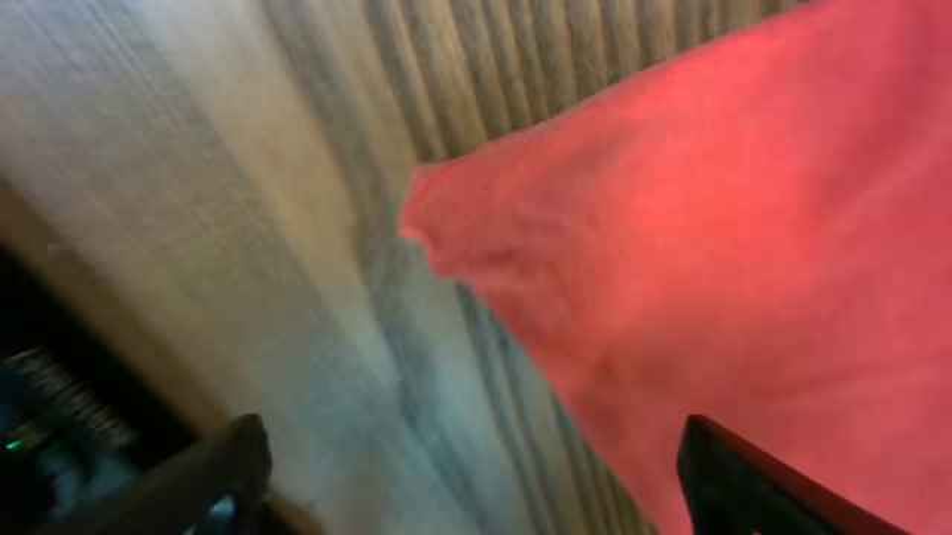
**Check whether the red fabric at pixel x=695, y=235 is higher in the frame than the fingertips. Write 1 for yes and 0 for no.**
1

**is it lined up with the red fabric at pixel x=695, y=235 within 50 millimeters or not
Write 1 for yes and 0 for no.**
0

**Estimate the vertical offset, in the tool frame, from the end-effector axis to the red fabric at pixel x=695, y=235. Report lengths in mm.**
up 22 millimeters

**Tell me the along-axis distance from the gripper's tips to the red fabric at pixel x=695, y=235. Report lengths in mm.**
52 millimeters

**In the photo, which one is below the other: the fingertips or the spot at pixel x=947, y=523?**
the spot at pixel x=947, y=523

